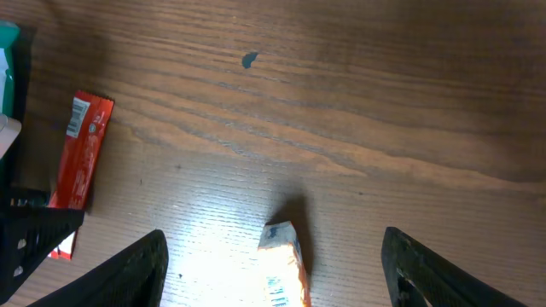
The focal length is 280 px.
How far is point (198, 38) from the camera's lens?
9.40 inches

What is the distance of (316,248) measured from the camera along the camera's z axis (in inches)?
9.48

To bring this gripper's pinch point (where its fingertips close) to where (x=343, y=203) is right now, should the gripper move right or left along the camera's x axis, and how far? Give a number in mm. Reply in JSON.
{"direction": "right", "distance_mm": 63}

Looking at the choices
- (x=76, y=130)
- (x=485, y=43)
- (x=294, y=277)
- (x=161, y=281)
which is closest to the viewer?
(x=161, y=281)

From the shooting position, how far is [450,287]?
0.212 feet

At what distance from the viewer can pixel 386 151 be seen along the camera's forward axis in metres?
0.231

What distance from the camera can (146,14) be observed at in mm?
241

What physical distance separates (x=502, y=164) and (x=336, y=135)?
137mm

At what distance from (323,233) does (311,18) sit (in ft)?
0.599

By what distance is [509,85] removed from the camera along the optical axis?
0.723ft

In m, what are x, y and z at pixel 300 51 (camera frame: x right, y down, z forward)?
(0.025, -0.084, 0.232)

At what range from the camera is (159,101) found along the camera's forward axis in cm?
24.4

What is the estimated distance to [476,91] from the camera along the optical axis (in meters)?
0.223

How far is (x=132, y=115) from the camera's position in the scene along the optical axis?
0.811ft

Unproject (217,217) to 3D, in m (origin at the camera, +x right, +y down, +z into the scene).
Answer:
(-0.047, 0.059, 0.246)

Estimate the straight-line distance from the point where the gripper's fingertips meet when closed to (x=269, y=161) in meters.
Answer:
0.147

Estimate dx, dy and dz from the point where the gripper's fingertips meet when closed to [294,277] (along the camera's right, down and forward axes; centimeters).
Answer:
(1.7, 5.2, 9.5)

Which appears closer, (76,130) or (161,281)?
(161,281)

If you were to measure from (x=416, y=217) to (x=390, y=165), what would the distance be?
49mm

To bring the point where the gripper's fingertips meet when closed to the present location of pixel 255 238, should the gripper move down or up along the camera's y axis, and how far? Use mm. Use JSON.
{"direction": "down", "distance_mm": 42}

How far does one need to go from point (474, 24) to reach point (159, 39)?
26.3 cm

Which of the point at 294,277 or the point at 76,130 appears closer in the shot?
the point at 294,277

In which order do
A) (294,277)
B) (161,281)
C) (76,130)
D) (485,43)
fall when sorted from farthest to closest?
(76,130)
(485,43)
(294,277)
(161,281)

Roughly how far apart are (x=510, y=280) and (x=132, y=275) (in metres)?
0.295

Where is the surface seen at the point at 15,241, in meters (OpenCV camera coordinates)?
(-0.168, 0.059, 0.181)

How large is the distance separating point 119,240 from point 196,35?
0.199 m
